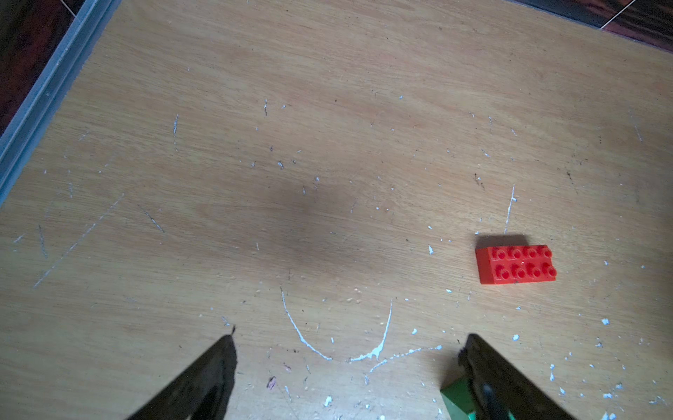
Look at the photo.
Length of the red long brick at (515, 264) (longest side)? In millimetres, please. My estimate is 69 millimetres.
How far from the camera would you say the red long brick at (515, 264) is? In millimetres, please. It's about 221 millimetres away.
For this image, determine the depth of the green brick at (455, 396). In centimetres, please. Roughly 19.1 centimetres from the viewpoint.
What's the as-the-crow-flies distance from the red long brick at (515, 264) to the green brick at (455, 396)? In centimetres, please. ~12.1 centimetres
